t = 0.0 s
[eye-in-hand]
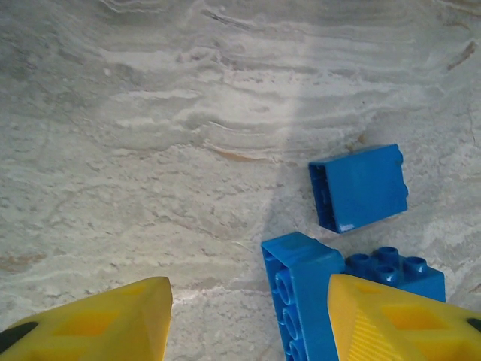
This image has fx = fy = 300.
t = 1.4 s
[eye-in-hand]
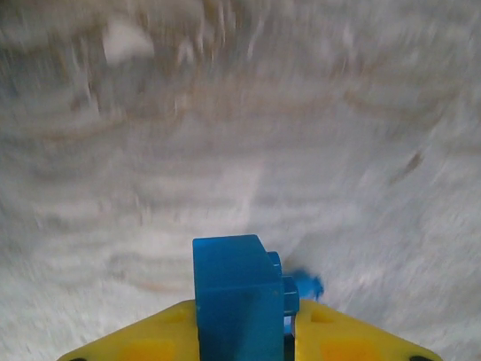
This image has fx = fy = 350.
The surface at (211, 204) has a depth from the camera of 16.4cm.
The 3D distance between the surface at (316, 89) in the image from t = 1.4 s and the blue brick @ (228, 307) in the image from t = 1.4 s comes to 12.4cm.
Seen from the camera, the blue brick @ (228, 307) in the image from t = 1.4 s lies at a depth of 7.5cm.
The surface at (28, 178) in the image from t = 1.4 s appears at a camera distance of 15.3cm.
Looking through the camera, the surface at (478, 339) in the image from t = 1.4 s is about 18.6cm away.
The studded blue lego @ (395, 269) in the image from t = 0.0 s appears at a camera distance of 12.5cm.
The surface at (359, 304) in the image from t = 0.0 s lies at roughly 6.9cm from the camera.
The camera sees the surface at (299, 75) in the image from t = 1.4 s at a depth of 16.8cm.
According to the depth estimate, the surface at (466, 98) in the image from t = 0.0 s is 16.1cm from the camera.
